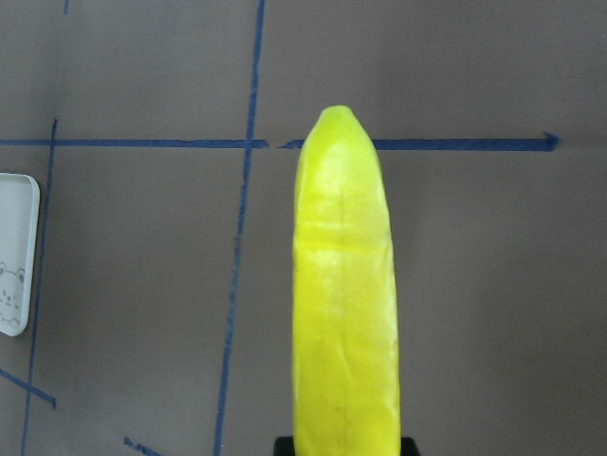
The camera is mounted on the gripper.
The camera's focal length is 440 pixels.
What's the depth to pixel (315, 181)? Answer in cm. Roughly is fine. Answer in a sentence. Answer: The distance from the camera to pixel (315, 181) is 15 centimetres.
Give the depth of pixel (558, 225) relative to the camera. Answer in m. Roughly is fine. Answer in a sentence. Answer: From where the picture was taken, pixel (558, 225) is about 0.34 metres away.
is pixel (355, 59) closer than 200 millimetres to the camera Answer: Nope.
